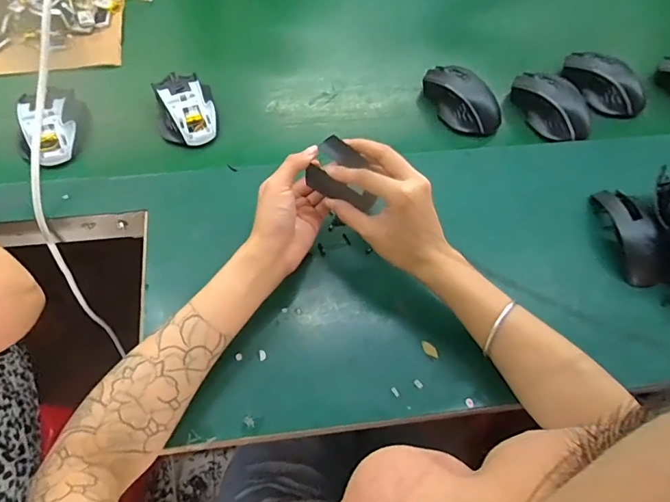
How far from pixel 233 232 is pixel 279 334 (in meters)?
0.130

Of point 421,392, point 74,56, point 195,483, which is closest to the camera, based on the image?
point 421,392

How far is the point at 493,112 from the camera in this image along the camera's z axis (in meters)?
0.602

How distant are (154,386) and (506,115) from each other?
551 millimetres

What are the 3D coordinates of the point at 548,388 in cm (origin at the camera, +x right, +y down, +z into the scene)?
(17.8, 11.5, 40.3)

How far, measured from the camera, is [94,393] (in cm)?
35.4

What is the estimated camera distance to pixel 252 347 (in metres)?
0.432

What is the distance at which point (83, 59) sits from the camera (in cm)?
60.3

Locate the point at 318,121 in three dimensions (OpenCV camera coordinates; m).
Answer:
(-0.022, -0.169, 0.602)

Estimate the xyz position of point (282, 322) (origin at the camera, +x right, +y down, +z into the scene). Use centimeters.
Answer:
(-5.1, 7.0, 44.7)

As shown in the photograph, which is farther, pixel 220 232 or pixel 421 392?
pixel 220 232

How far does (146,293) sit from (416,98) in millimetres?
437

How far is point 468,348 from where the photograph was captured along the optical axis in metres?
0.444

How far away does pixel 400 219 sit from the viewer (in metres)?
0.402

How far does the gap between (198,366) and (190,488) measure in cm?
79.6

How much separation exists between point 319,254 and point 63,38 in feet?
1.562

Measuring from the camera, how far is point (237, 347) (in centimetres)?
42.9

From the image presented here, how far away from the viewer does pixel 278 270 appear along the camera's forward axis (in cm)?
41.2

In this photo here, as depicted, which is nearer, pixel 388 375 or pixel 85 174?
pixel 388 375

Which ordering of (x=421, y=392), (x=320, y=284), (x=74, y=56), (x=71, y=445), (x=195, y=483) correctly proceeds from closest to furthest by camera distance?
(x=71, y=445), (x=421, y=392), (x=320, y=284), (x=74, y=56), (x=195, y=483)

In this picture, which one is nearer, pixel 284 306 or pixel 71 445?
pixel 71 445

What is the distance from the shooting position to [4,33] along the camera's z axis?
60.9 cm

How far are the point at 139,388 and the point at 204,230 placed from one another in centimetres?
19.3
